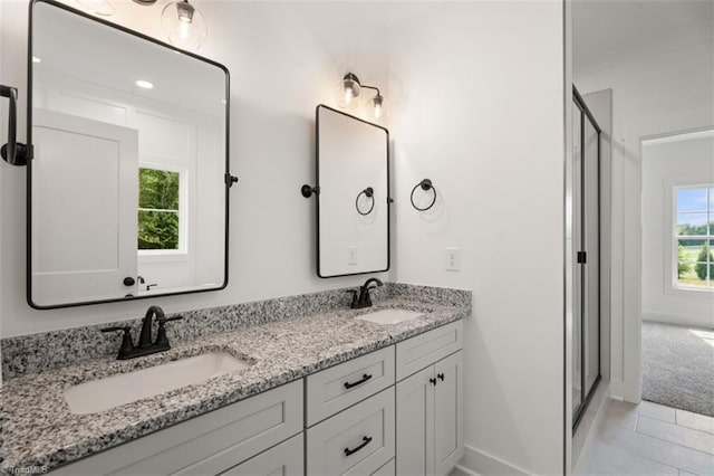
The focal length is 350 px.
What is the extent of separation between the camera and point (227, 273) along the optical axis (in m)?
1.44

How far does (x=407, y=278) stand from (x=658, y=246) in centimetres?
507

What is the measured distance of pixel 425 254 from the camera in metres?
2.07

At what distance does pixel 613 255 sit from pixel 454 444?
2051 millimetres

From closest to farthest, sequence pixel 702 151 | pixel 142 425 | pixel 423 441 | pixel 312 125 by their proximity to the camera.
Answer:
pixel 142 425 < pixel 423 441 < pixel 312 125 < pixel 702 151

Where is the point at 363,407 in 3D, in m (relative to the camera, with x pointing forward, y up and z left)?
(1.27, -0.62, -0.02)

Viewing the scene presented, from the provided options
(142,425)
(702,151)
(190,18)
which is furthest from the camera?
(702,151)

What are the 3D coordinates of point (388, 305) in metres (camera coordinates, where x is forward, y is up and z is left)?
(2.03, -0.40, -0.19)

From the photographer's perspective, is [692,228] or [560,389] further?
[692,228]

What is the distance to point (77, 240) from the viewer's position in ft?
3.60

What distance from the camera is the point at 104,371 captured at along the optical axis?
1.03 meters

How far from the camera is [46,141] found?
1.04 metres

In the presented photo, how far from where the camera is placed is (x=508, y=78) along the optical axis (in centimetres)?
175

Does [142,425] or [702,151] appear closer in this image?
[142,425]

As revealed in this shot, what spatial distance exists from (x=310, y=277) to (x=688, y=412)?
2.84 metres

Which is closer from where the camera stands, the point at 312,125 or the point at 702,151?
the point at 312,125

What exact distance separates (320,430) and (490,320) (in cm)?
109

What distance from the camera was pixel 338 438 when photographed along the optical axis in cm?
117

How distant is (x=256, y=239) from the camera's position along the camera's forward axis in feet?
5.18

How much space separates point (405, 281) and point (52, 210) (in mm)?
1703

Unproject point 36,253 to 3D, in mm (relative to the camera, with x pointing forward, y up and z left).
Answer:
(1018, -44, 944)

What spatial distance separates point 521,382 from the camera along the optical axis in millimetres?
1700

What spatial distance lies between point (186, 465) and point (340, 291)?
1.20 meters
